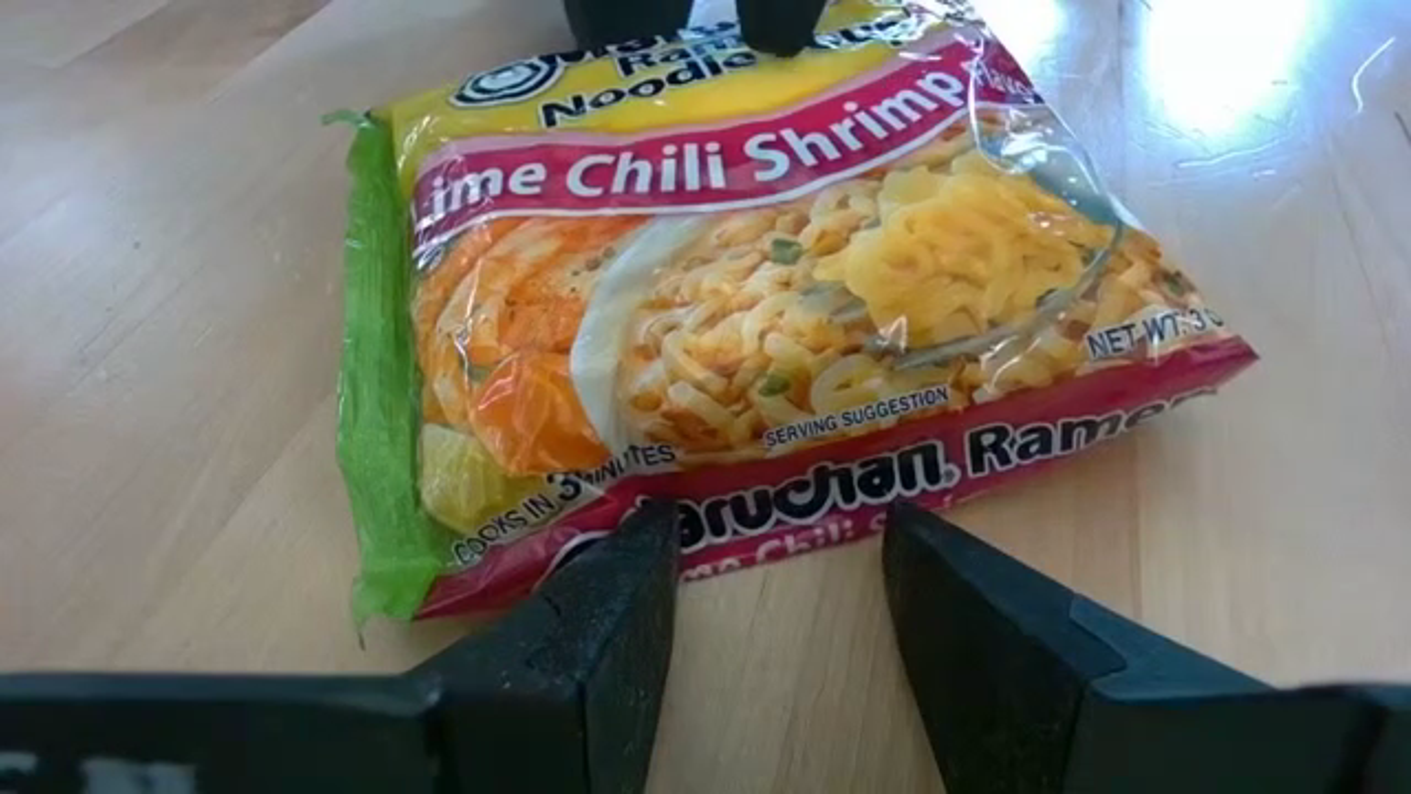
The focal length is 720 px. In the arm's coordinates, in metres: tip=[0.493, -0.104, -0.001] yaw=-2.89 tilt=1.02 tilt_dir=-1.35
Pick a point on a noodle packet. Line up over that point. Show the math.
Noodle packet: at (766, 287)
Spot straight below the gripper: (777, 528)
Error right in the picture ≈ -0.004 m
Error up in the picture ≈ 0.022 m
Picture right, in the arm's axes = (cos(yaw), sin(yaw)) = (cos(-2.89), sin(-2.89)) = (-0.969, -0.249)
Picture up, in the arm's axes = (-sin(yaw), cos(yaw)) = (0.249, -0.969)
Move = error right × picture right + error up × picture up = -0.004 × (-0.969, -0.249) + 0.022 × (0.249, -0.969) = (0.009, -0.020) m
New position = tip + move = (0.493, -0.104) + (0.009, -0.020) = (0.502, -0.124) m
Length of the move = √(0.009² + (-0.020)²) = 0.022 m
Lined up to begin with (within 0.02 m)? 0.022 ≥ 0.02, so no
